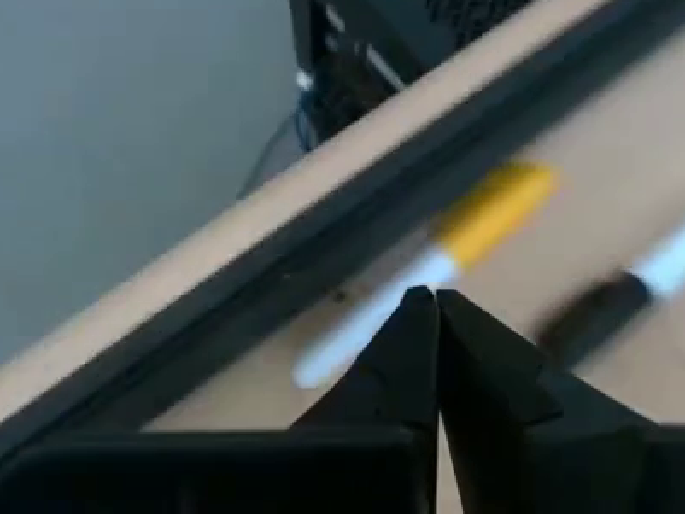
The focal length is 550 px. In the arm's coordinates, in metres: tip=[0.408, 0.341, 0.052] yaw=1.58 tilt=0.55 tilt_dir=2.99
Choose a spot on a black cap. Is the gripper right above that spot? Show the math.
Black cap: pixel (603, 315)
Spot straight below the gripper: (395, 311)
Gap right in the picture ≈ 0.059 m
Gap up in the picture ≈ -0.001 m
Picture right, in the arm's axes = (cos(yaw), sin(yaw)) = (cos(1.58), sin(1.58)) = (-0.009, 1.000)
Picture up, in the arm's axes = (-sin(yaw), cos(yaw)) = (-1.000, -0.009)
Move = gap right × picture right + gap up × picture up = 0.059 × (-0.009, 1.000) + (-0.001) × (-1.000, -0.009) = (0.000, 0.059) m
New position = tip + move = (0.408, 0.341) + (0.000, 0.059) = (0.408, 0.400) m
Distance to move = √(0.000² + 0.059²) = 0.059 m
Lined up (within 0.02 m)? 0.059 ≥ 0.02, so no
